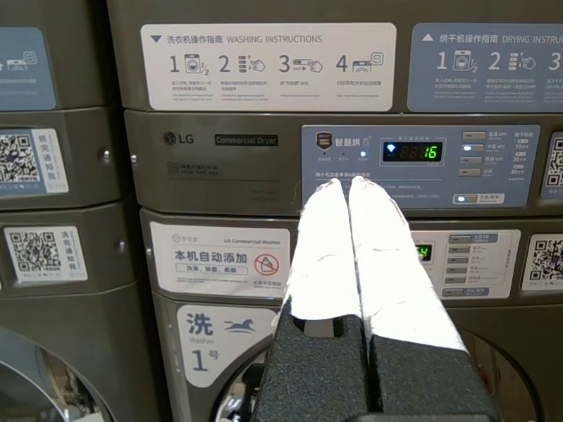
Input: If the gripper is at the image centre, which way, right or left, must it move in the image to reach the dryer?
(A) left
(B) right
Output: (B) right
Input: If you stood where the camera is, facing the same way, which way, right or left, would you turn your head to look straight at the dryer?
(A) left
(B) right
Output: (B) right
